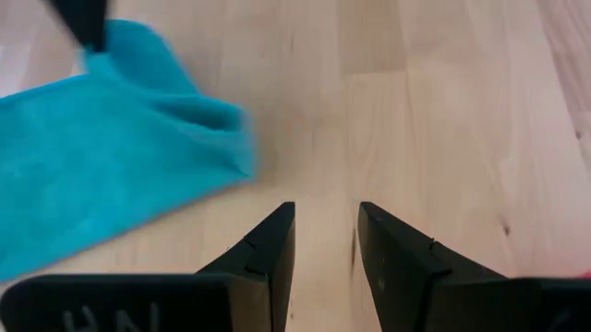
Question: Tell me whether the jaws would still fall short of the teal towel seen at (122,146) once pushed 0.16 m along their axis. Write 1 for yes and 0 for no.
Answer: 0

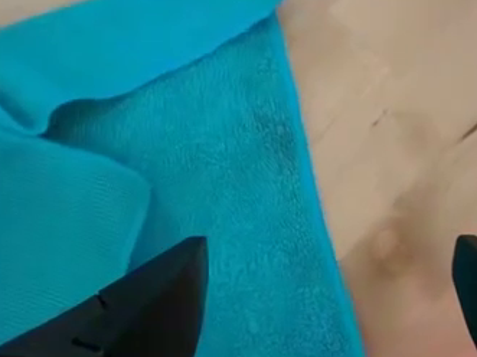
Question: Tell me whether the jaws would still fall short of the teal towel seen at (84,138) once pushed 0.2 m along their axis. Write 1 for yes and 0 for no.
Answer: 0

